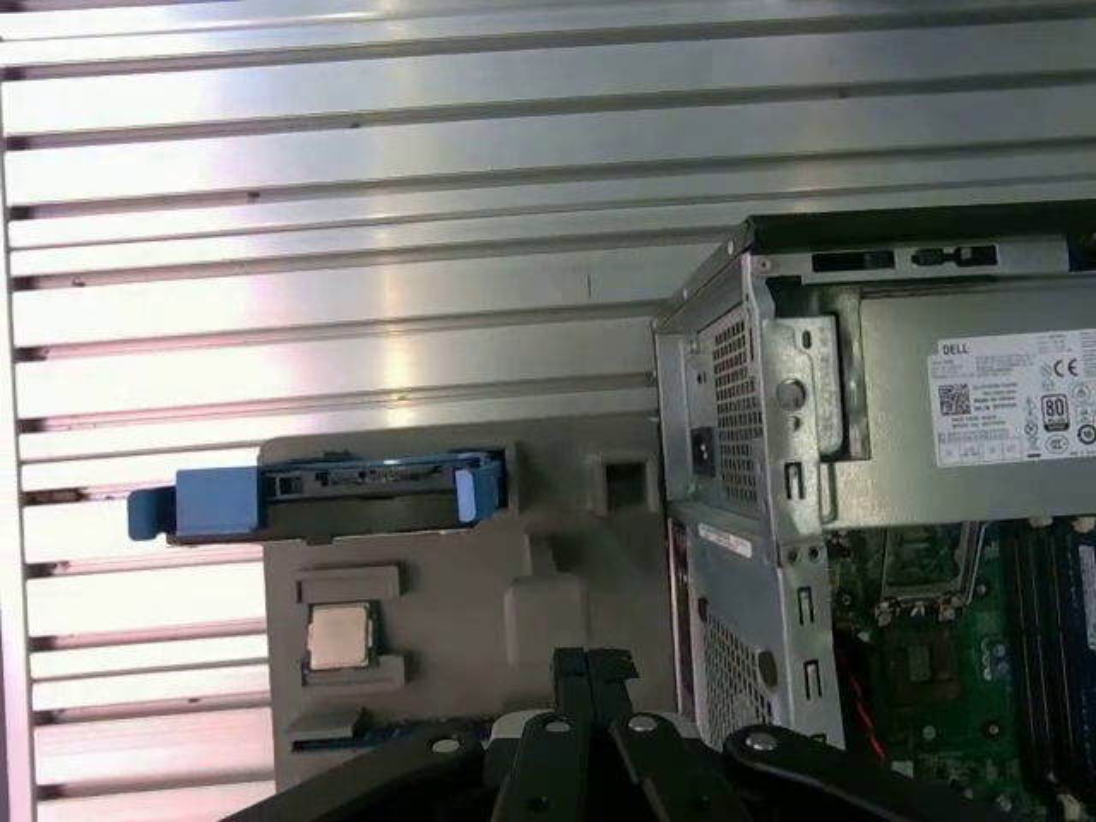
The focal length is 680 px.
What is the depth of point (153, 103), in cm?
38.4
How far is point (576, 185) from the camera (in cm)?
38.7
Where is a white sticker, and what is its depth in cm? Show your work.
Position in the image: (1023, 399)
Edges: (1010, 333), (1019, 462)
Size in the image = √((1019 - 1010)² + (462 - 333)²) = 129 px
Actual size ≈ 4.3 cm
Depth = focal length · actual size / size in the image = 680 · 4.3 / 129 = 22.7 cm
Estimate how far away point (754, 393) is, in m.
0.221
